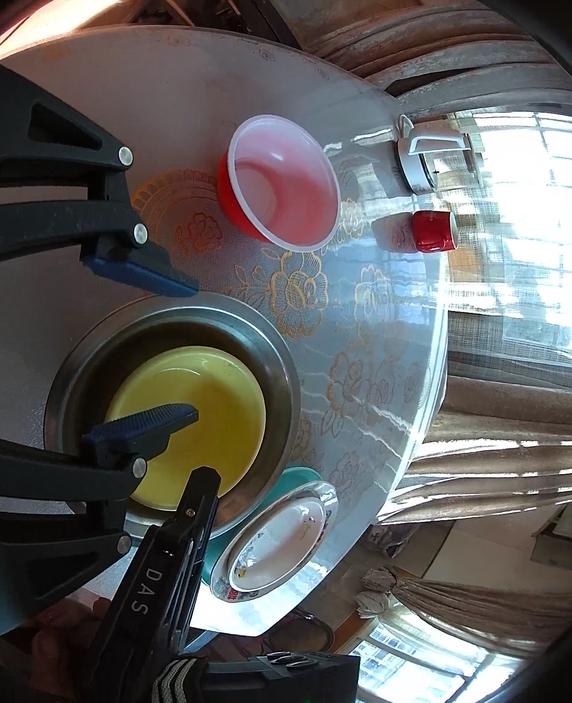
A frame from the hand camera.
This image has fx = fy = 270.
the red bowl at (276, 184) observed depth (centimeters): 21.7
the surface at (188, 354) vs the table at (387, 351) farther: table at (387, 351)
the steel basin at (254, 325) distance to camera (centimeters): 16.6
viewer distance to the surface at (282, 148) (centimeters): 18.2
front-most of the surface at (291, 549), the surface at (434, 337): surface at (291, 549)
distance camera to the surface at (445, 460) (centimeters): 92.4
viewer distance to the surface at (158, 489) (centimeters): 14.9
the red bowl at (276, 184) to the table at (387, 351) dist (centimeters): 31.7
